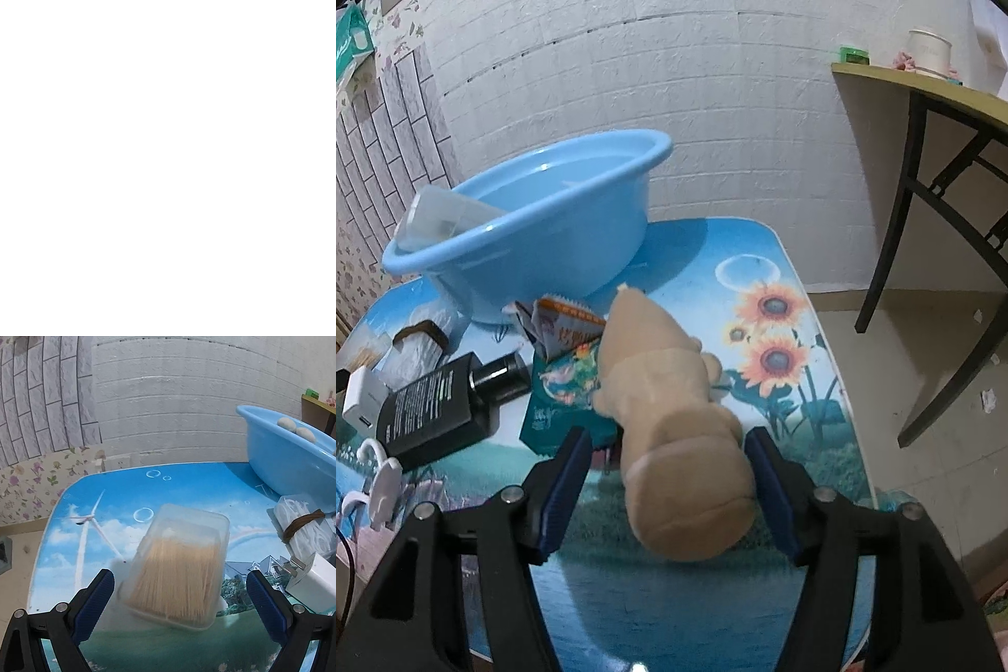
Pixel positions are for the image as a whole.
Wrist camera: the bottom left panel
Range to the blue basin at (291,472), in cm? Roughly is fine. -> I'd say 16 centimetres.
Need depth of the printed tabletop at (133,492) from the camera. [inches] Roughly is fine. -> The printed tabletop at (133,492) sits about 8 inches away.
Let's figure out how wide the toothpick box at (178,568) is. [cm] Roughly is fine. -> Best guess: 8 centimetres.
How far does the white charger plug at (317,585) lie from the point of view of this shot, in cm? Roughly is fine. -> Depth: 9 centimetres.
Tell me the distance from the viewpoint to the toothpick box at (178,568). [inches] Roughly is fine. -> Roughly 5 inches.
